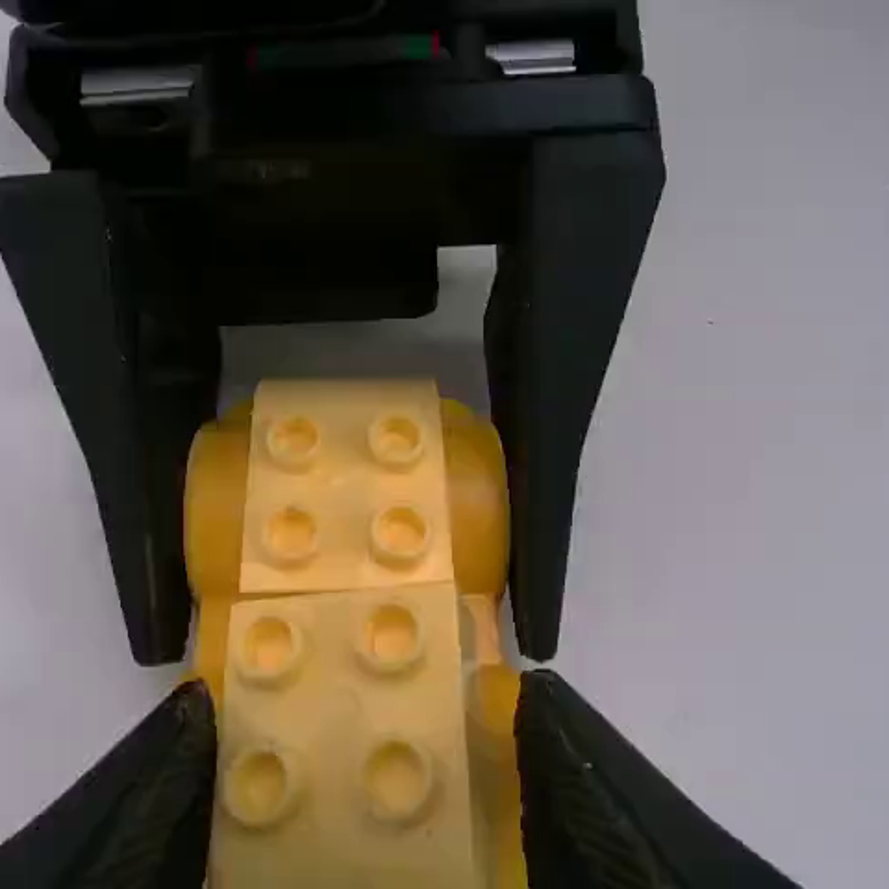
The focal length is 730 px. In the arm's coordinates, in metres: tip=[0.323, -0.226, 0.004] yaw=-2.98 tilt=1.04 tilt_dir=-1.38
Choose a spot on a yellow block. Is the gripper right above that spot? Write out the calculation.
Yellow block: pixel (345, 695)
Where the gripper would land: (369, 714)
Gap right in the picture: about -0.003 m
Gap up in the picture: about 0.002 m
Picture right, in the arm's axes = (cos(yaw), sin(yaw)) = (cos(-2.98), sin(-2.98)) = (-0.987, -0.161)
Picture up, in the arm's axes = (-sin(yaw), cos(yaw)) = (0.161, -0.987)
Move = gap right * picture right + gap up * picture up = -0.003 * (-0.987, -0.161) + 0.002 * (0.161, -0.987) = (0.003, -0.001) m
New position = tip + move = (0.323, -0.226) + (0.003, -0.001) = (0.326, -0.227) m
Length of the move = sqrt(0.003^2 + (-0.001)^2) = 0.003 m
Lined up (within 0.02 m)? 0.003 < 0.02, so yes
